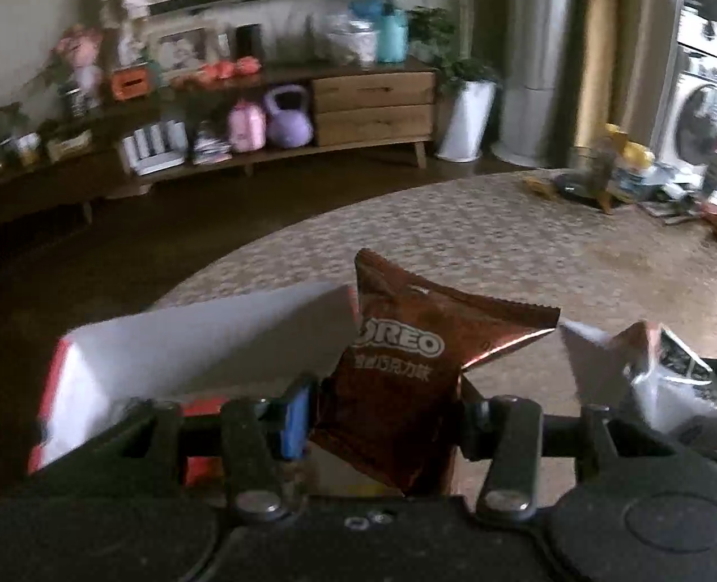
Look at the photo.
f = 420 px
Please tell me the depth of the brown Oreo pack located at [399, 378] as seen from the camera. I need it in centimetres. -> Approximately 13.6 centimetres.
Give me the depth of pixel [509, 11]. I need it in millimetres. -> Around 1505 millimetres.
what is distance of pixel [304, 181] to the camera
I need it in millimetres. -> Depth: 1763 millimetres.
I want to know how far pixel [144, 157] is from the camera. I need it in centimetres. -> 165.3 centimetres.
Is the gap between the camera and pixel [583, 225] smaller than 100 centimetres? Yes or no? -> Yes.
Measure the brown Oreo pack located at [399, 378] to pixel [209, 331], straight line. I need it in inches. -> About 10.6 inches.
